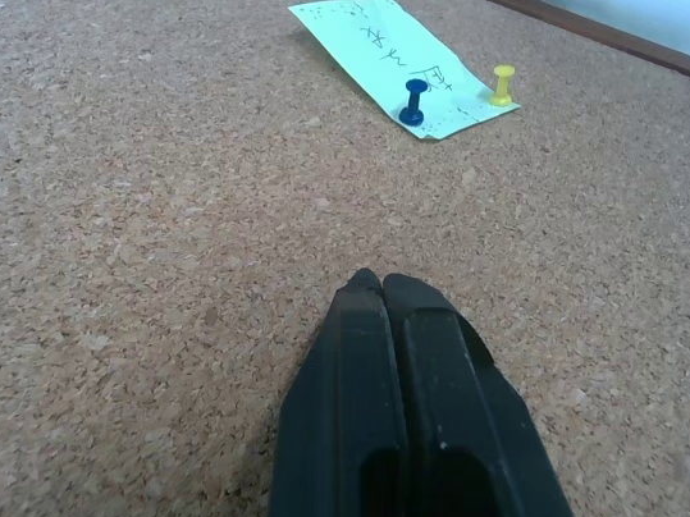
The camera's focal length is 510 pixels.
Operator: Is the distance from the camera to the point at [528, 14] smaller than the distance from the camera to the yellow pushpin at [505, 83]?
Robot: No.
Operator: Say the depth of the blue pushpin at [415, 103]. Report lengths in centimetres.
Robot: About 15.3 centimeters.
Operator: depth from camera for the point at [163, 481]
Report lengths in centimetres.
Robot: About 8.1 centimeters.
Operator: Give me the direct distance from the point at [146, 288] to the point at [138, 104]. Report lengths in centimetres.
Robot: About 6.7 centimeters.
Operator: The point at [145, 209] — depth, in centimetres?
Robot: About 11.7 centimeters.
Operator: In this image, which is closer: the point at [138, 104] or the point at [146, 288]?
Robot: The point at [146, 288].
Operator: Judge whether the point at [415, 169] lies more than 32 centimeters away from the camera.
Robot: No.
